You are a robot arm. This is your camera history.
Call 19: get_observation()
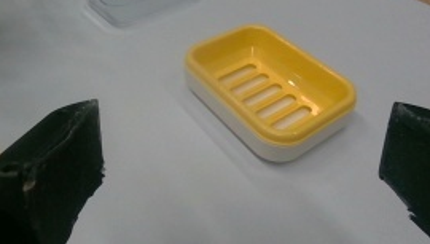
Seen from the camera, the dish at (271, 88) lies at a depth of 308 millimeters.
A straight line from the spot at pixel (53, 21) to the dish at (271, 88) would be 269 millimeters long.
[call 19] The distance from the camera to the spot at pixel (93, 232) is 224 millimeters.
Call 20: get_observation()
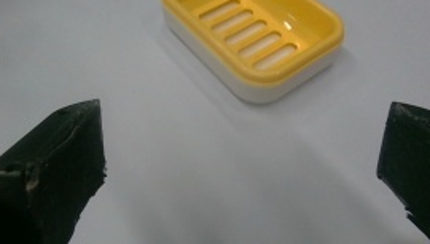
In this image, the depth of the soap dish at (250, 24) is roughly 284 millimeters.
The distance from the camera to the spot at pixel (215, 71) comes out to 253 millimeters.
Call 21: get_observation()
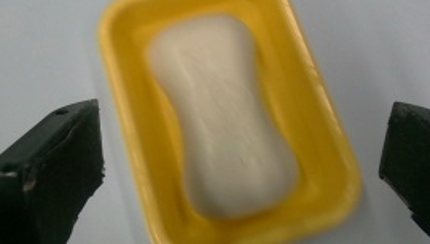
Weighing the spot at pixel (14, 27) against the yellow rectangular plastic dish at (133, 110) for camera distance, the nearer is the yellow rectangular plastic dish at (133, 110).
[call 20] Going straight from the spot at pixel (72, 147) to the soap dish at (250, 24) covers 239 millimeters.
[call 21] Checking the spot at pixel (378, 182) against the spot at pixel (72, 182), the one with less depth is the spot at pixel (72, 182).
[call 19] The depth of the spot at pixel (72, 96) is 309 millimeters.
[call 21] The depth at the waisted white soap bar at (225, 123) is 146 millimeters.
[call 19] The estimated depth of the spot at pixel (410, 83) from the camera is 333 millimeters.
